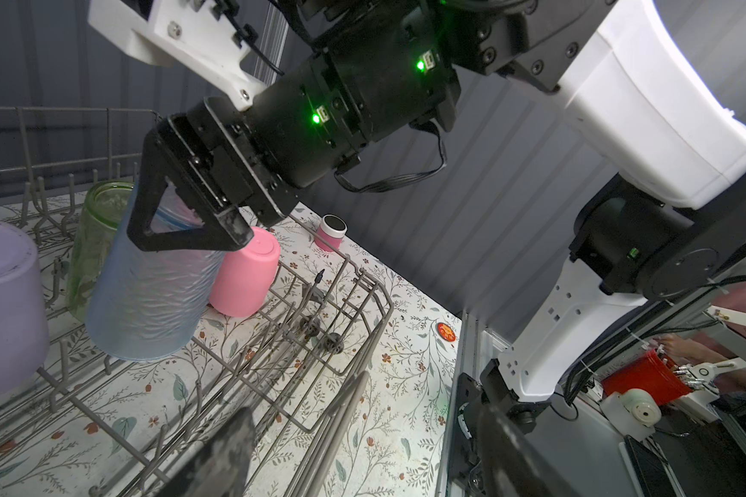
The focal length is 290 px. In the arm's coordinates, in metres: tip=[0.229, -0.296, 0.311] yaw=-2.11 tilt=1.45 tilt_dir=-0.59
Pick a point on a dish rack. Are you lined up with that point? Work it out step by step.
Dish rack: pixel (301, 359)
Where the gripper would land if lowered straight down: below the picture
Gap right in the picture ≈ 0.025 m
Gap up in the picture ≈ 0.240 m
Picture right, in the arm's axes = (cos(yaw), sin(yaw)) = (cos(-2.11), sin(-2.11)) = (-0.513, -0.858)
Picture up, in the arm's axes = (-sin(yaw), cos(yaw)) = (0.858, -0.513)
Move = gap right × picture right + gap up × picture up = 0.025 × (-0.513, -0.858) + 0.240 × (0.858, -0.513) = (0.193, -0.145) m
New position = tip + move = (0.229, -0.296) + (0.193, -0.145) = (0.422, -0.441) m
Length of the move = √(0.193² + (-0.145)²) = 0.241 m
Lined up (within 0.02 m)? 0.241 ≥ 0.02, so no
